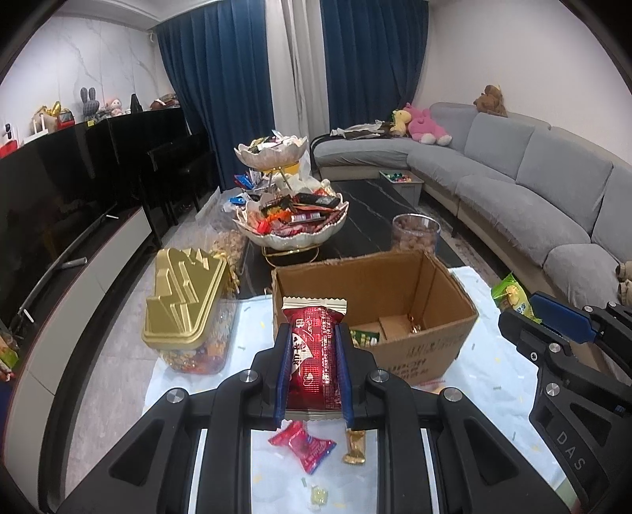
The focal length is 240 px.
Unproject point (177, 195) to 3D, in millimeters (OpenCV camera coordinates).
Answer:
(-1172, -630, 1801)

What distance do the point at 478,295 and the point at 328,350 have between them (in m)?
0.479

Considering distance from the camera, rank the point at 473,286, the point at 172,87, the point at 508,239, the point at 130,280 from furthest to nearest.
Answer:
1. the point at 172,87
2. the point at 130,280
3. the point at 508,239
4. the point at 473,286

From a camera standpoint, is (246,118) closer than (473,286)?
No

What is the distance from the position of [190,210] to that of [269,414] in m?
2.448

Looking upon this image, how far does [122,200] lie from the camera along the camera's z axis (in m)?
1.322

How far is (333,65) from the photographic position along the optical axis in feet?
6.157

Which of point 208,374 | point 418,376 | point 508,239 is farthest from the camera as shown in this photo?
point 508,239

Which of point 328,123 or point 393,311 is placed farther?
point 328,123

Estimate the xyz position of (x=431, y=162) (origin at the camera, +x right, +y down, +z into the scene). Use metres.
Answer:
(0.803, -0.719, 1.389)

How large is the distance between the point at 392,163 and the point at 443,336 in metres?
1.850

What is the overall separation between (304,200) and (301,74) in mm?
2200

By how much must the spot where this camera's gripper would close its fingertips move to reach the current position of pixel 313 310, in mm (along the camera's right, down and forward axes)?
(1, -14, -12)

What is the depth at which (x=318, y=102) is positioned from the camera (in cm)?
215.6

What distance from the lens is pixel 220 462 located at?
1.59 inches

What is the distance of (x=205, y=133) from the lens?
2.159 meters

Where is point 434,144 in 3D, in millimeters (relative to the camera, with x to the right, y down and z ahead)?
(1138, -1159, 1856)

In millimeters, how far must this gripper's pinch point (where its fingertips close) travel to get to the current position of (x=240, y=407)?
74

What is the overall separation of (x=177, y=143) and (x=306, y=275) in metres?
1.952

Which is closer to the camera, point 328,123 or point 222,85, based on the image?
point 222,85

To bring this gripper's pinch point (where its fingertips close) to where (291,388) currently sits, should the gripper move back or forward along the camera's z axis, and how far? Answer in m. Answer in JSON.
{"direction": "back", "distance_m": 0.035}

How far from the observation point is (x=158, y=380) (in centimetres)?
34.4

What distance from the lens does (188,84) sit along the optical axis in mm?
1772

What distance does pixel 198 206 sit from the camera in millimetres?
1847

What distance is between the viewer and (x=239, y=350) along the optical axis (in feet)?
1.320

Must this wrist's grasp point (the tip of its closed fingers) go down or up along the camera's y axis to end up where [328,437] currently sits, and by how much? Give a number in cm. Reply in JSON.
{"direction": "down", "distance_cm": 19.5}

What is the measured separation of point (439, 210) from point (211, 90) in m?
2.445
